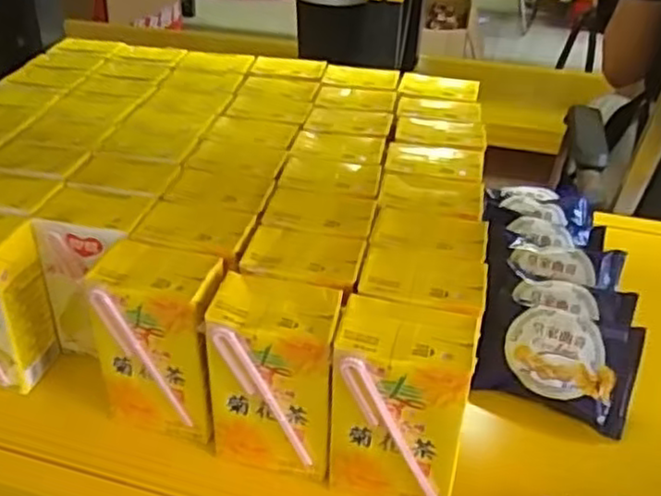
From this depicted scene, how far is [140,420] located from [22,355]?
84mm

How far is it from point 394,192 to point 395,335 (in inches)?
5.21

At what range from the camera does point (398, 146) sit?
1.595ft

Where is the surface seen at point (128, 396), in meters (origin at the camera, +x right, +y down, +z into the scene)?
(-0.115, 0.085, 0.385)

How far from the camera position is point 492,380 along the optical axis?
0.429m

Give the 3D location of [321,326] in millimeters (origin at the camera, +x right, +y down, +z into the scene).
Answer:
(-5, 38, 332)

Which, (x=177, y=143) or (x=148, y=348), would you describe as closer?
(x=148, y=348)

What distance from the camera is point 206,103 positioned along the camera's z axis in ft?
1.777

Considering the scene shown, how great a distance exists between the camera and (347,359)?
316mm

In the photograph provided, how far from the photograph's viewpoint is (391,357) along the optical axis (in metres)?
0.313

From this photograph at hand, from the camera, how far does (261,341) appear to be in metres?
0.326

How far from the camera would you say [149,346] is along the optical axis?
36.2 cm

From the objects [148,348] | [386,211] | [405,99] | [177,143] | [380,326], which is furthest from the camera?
[405,99]

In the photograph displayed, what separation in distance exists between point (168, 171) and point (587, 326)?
0.922 ft

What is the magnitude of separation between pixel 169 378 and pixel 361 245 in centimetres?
12.9

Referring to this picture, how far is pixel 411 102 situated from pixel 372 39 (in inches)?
41.84

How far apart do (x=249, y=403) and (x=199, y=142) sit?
0.680 ft

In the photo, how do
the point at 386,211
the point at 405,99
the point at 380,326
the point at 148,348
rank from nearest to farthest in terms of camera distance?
the point at 380,326
the point at 148,348
the point at 386,211
the point at 405,99

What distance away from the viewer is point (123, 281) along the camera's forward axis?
1.145ft

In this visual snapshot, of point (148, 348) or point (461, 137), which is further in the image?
point (461, 137)

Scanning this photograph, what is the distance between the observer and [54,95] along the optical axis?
0.540 m

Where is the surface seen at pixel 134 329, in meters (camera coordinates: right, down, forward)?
(-0.103, 0.043, 0.356)

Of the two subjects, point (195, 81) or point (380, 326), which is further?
point (195, 81)
